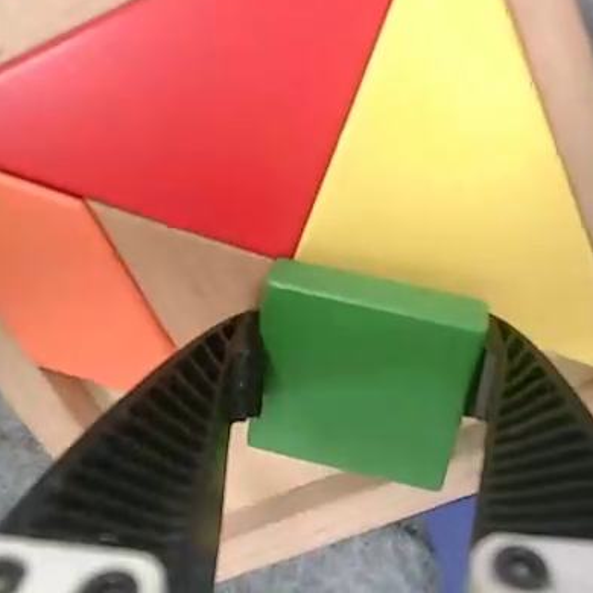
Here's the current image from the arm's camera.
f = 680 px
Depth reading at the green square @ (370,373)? About 11.9 centimetres
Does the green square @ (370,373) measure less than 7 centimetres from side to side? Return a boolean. True
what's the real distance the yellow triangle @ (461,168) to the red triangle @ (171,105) About 5.1 centimetres
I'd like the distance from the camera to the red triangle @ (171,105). About 11.6 centimetres
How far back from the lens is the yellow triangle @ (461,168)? About 12.0 centimetres
